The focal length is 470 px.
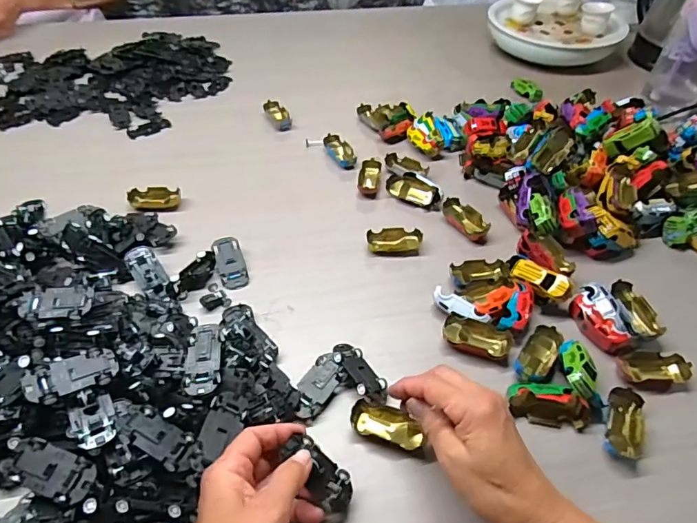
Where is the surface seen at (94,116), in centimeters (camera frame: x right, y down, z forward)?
(-39.9, -22.8, 73.5)

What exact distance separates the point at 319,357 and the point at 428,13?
834 mm

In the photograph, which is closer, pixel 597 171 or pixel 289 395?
pixel 289 395

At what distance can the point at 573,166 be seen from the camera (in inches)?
23.56

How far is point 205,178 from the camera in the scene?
2.131ft

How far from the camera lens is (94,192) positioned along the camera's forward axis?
0.617 metres

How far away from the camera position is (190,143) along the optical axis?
70.7cm

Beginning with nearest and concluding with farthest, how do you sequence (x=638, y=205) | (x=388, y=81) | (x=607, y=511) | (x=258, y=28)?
(x=607, y=511) → (x=638, y=205) → (x=388, y=81) → (x=258, y=28)

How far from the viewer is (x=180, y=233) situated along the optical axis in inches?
21.74

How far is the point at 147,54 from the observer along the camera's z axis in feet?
2.737

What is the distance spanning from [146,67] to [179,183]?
0.314 m

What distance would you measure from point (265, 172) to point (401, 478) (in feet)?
1.454

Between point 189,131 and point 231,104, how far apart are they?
0.310 feet

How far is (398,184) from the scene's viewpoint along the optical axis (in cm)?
63.2

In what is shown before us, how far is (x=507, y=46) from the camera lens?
889 mm

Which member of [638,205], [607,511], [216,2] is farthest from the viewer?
[216,2]

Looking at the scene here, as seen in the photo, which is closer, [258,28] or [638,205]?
[638,205]

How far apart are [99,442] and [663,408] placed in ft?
1.592

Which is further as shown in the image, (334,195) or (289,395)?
(334,195)

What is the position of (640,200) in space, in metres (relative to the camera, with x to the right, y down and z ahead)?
(0.352, -0.073, 0.570)

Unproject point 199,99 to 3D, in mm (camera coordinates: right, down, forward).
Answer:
(-250, -272, 789)

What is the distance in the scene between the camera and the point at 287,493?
30.1cm

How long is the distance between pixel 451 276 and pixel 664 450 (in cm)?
24.8
